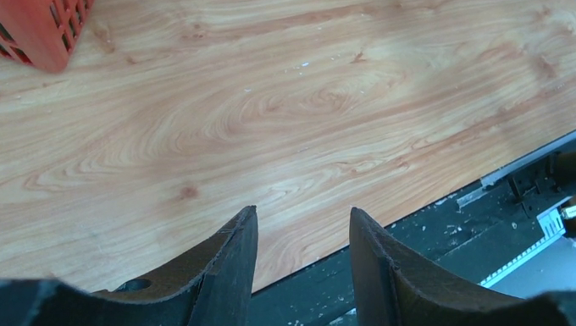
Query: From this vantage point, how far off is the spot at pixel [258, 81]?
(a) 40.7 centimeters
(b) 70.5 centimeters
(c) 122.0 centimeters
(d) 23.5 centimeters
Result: (a)
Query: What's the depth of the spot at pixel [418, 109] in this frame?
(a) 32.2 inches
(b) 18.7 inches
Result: (b)
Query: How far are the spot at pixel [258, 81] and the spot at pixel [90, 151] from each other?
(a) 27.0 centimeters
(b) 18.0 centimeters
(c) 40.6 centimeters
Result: (b)
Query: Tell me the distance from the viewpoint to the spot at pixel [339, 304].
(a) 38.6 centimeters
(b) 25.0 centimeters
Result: (a)
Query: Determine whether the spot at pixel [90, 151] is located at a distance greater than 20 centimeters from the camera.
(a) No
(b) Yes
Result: (b)
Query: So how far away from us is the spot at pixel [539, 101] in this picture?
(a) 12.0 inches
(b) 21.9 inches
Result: (b)
